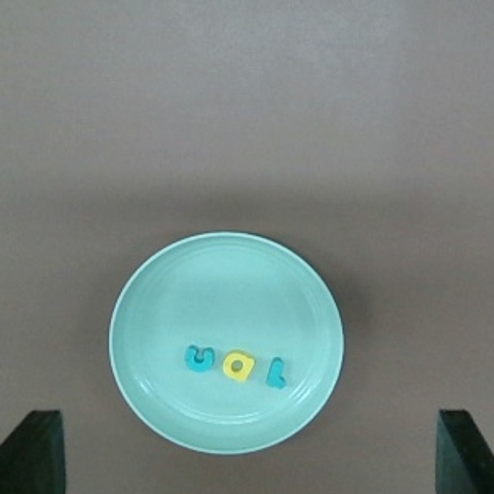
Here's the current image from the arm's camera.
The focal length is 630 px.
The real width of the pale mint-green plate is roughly 19.7 centimetres.
